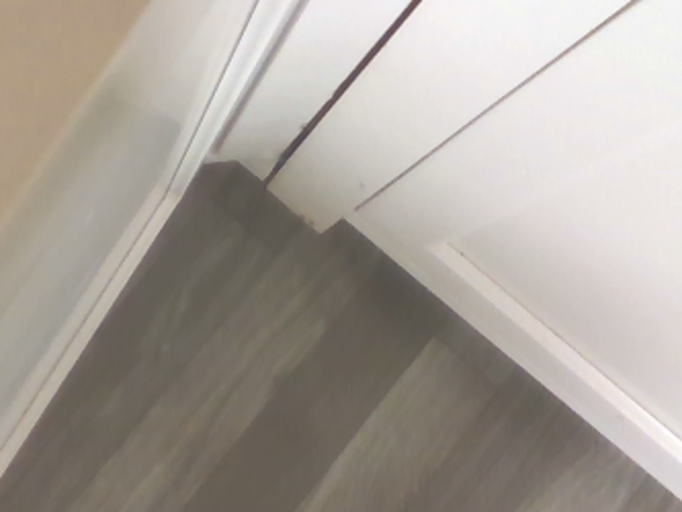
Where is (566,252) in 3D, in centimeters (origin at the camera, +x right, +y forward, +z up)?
(11.9, 67.6, 0.1)

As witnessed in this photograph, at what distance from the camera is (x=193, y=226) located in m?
0.90

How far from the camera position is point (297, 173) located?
0.84 metres

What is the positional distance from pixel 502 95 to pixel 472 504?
17.42 inches

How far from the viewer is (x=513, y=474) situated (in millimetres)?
932

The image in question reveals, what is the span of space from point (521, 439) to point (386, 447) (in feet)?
0.34

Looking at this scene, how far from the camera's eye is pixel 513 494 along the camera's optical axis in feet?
3.05

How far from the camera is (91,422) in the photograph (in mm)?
869

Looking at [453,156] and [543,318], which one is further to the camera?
[543,318]

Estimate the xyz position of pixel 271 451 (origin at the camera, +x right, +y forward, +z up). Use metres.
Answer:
(-0.050, 0.895, -0.142)

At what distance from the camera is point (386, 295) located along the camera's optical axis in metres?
0.92

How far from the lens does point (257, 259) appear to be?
90.7 cm

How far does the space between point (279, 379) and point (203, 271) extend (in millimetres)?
97

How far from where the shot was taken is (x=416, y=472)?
91.6 cm

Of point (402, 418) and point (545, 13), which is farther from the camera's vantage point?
point (402, 418)

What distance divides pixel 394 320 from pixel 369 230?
10.4cm

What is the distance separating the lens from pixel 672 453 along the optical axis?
83.0cm

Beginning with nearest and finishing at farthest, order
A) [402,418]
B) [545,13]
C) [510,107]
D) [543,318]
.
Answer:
[545,13] → [510,107] → [543,318] → [402,418]

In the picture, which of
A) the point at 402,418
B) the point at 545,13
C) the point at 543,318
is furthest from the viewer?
the point at 402,418

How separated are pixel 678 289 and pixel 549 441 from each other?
337 mm

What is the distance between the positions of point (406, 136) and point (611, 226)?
0.399 feet

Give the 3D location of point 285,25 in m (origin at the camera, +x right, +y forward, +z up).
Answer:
(-0.027, 0.605, 0.112)

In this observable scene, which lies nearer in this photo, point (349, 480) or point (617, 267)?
point (617, 267)
